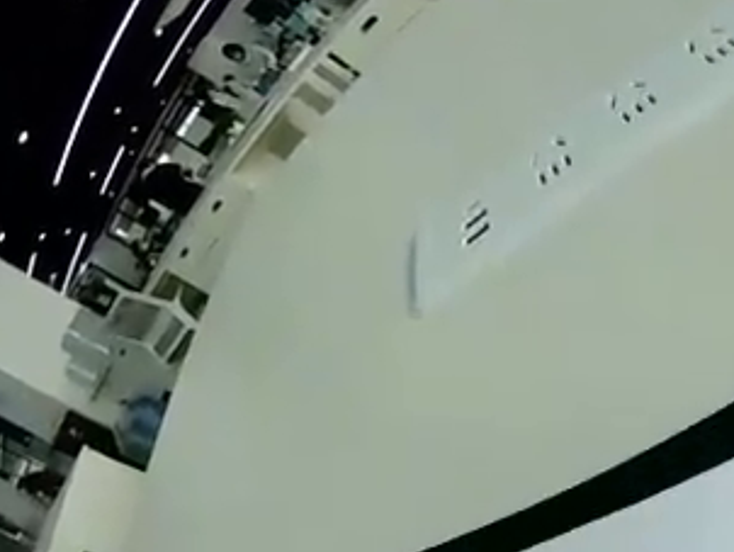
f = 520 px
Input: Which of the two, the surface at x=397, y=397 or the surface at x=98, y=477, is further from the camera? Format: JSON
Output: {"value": "surface at x=98, y=477"}
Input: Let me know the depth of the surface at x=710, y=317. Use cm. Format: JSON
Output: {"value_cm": 10.3}
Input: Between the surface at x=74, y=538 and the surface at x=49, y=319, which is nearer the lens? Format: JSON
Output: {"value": "surface at x=74, y=538"}
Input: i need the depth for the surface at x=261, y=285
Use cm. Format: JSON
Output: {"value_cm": 49.1}
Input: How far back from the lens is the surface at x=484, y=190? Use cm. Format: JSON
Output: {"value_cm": 23.2}
